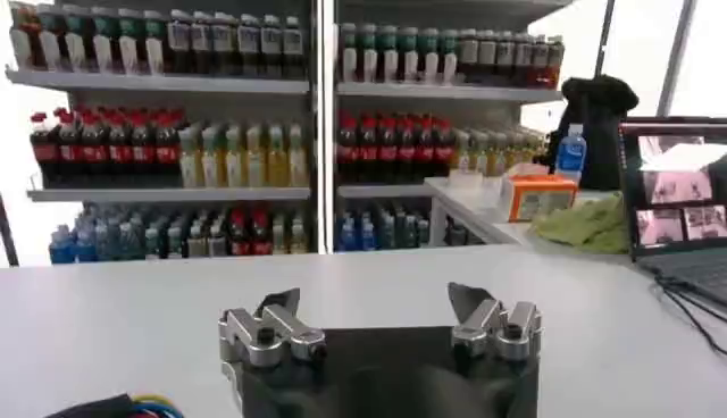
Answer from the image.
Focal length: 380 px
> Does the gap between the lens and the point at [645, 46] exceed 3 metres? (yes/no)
no
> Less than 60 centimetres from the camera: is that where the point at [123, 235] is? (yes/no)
no
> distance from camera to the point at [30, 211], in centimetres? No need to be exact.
about 179 centimetres
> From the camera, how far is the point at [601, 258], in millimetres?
about 644 millimetres
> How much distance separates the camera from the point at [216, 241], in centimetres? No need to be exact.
about 133 centimetres
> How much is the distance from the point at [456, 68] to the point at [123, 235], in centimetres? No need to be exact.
about 131 centimetres
